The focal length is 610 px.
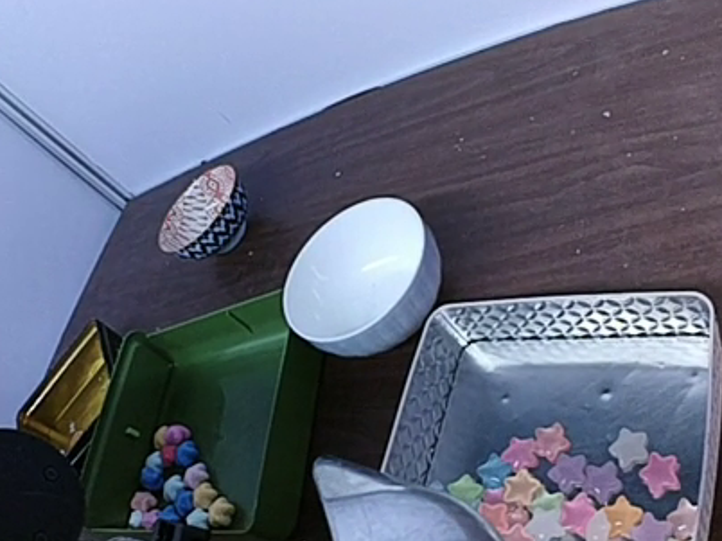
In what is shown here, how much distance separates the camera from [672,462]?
0.270 m

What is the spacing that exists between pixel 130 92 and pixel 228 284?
0.385 metres

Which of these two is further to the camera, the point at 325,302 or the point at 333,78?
the point at 333,78

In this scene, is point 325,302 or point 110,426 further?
point 110,426

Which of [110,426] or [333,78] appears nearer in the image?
[110,426]

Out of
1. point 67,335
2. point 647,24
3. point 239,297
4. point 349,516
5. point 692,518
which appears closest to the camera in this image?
point 349,516

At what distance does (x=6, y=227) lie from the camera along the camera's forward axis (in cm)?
84.2

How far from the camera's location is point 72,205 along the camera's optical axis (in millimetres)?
951

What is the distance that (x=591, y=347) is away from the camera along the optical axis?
34.2 centimetres

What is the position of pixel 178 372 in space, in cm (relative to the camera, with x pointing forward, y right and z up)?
(57.3, -17.9, -9.9)

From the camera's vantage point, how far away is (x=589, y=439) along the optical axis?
1.017 feet

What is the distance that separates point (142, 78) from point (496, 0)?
487 mm

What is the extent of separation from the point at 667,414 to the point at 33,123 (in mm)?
978

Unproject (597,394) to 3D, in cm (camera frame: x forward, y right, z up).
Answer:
(32.3, 13.4, -6.9)

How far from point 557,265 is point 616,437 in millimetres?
136

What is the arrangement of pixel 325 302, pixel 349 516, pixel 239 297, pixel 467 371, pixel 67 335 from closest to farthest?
pixel 349 516 → pixel 467 371 → pixel 325 302 → pixel 239 297 → pixel 67 335

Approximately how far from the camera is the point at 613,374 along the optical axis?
324 mm

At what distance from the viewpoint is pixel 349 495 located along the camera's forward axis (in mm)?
118

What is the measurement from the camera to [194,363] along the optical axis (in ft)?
1.852

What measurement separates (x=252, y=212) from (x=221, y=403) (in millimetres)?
250

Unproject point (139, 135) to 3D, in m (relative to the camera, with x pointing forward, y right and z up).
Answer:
(0.891, -0.342, 0.213)

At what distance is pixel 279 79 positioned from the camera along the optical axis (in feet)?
2.453

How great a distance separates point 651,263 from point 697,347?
0.072 metres
